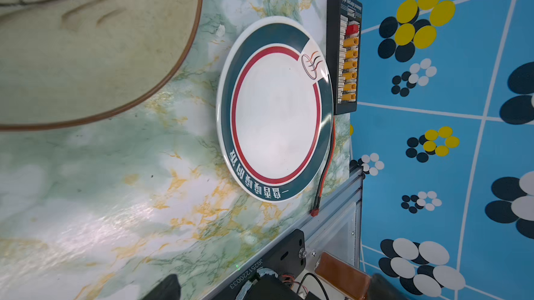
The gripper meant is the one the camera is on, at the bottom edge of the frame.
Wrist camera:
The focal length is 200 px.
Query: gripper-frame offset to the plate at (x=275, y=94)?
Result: 6 mm right; 56 mm up; 176 mm forward
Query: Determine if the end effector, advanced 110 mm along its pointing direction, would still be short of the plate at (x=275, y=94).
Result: yes
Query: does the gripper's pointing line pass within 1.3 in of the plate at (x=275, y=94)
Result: no
